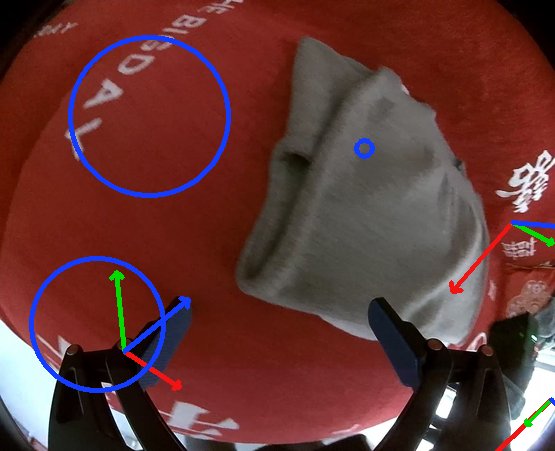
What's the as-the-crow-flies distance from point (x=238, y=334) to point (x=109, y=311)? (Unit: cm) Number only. 8.5
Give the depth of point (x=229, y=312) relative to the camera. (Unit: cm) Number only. 11.8
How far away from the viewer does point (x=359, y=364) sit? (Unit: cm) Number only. 14.8
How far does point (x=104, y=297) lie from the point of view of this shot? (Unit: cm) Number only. 9.4
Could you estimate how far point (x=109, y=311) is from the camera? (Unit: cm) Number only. 9.5
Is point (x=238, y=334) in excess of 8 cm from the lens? Yes
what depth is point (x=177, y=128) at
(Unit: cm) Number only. 10.0
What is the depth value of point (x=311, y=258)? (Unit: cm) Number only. 12.3
